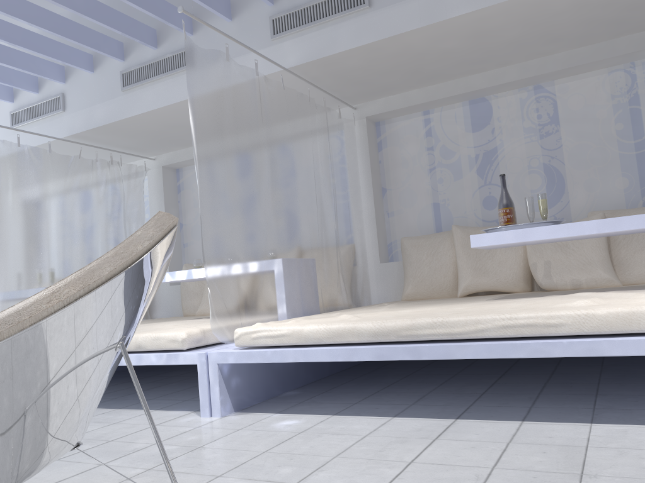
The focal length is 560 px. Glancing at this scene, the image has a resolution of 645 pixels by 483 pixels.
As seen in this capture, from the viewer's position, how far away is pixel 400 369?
137 inches

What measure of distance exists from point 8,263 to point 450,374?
10.6 ft

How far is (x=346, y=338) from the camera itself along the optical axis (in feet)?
7.54

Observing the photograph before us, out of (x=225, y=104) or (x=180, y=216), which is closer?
(x=225, y=104)

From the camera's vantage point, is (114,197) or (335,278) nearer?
(335,278)

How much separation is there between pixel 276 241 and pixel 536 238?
143 centimetres

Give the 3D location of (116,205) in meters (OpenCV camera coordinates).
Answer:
(-1.85, -0.33, 5.03)

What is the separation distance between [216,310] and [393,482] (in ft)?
4.46

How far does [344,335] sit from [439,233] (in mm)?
2036

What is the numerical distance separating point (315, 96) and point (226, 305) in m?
2.10

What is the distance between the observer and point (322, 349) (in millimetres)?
2323

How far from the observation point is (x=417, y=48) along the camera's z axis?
11.6ft

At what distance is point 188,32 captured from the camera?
4.00m

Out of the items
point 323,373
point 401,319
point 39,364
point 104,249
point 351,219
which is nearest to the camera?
point 39,364

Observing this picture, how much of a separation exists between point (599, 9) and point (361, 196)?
202 centimetres

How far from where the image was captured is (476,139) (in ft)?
14.0

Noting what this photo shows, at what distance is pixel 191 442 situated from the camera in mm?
2162

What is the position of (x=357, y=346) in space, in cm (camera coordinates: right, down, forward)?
(14, 43, 228)

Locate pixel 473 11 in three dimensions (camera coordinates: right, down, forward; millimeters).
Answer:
(841, -1278, 3100)

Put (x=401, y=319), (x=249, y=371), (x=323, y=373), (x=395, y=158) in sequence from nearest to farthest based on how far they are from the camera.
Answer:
(x=401, y=319) → (x=249, y=371) → (x=323, y=373) → (x=395, y=158)

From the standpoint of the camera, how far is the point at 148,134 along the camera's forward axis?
15.9ft

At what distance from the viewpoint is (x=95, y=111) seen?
4.52 meters

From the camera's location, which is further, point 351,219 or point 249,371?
point 351,219
